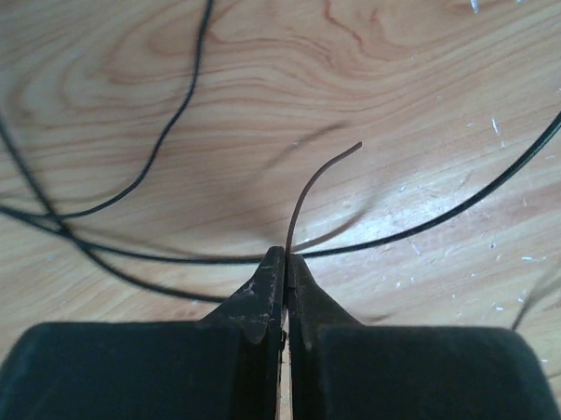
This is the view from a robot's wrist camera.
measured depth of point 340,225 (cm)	15.7
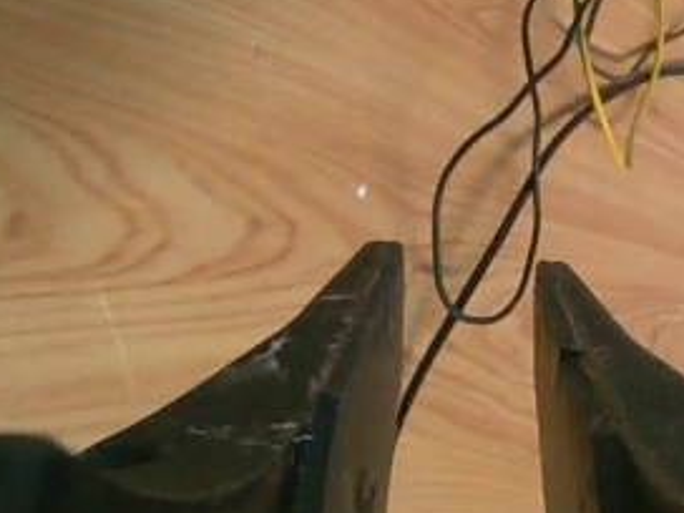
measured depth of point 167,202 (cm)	17.4
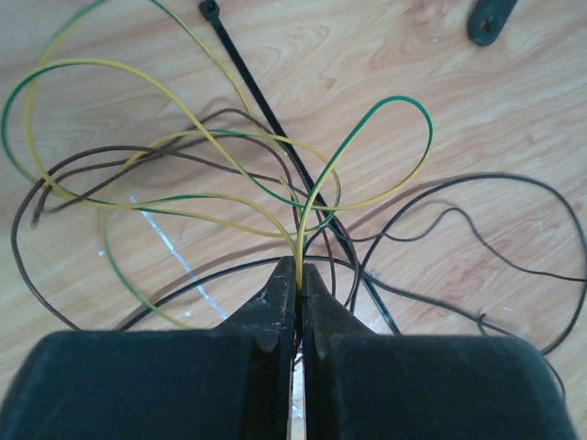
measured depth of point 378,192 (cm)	22.4
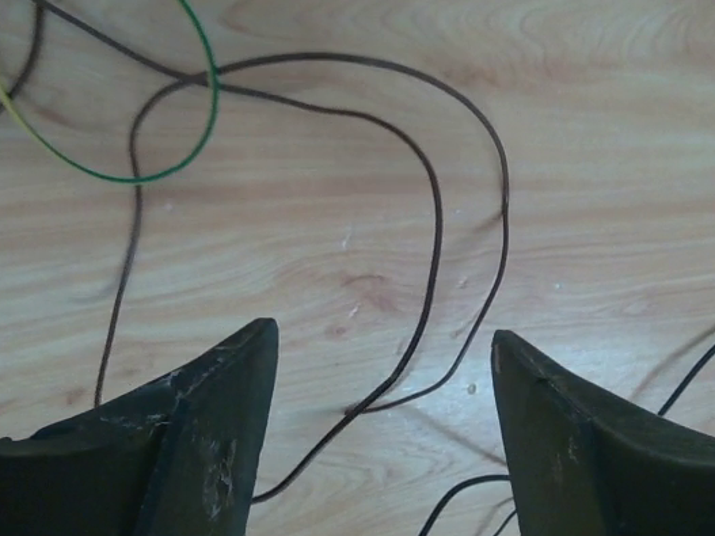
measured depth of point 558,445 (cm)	7.7
